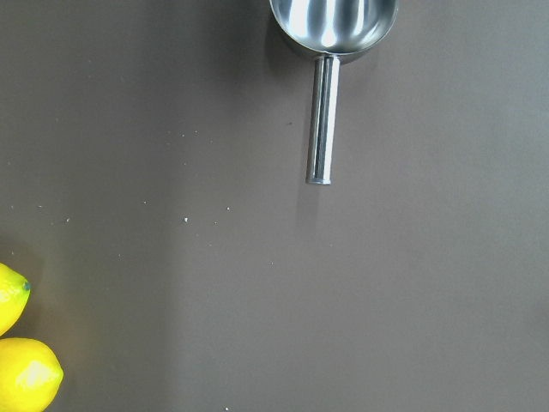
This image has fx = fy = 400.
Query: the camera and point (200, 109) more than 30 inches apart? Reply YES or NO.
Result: NO
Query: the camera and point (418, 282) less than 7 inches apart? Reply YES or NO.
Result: NO
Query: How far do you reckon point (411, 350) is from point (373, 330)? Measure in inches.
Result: Somewhere around 1.6 inches.
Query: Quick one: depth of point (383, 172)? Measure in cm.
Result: Roughly 34.8 centimeters from the viewpoint.
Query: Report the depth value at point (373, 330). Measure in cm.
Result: Roughly 36.0 centimeters.
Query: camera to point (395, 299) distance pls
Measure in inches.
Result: 14.1 inches, roughly.
